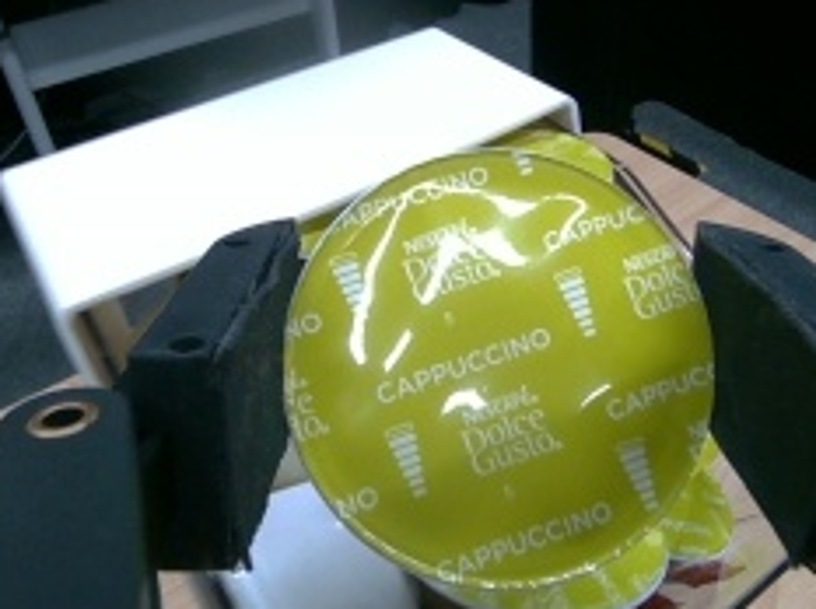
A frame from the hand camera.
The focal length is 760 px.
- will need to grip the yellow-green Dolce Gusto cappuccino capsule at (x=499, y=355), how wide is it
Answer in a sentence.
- The breadth of the yellow-green Dolce Gusto cappuccino capsule at (x=499, y=355) is about 4.9 cm.
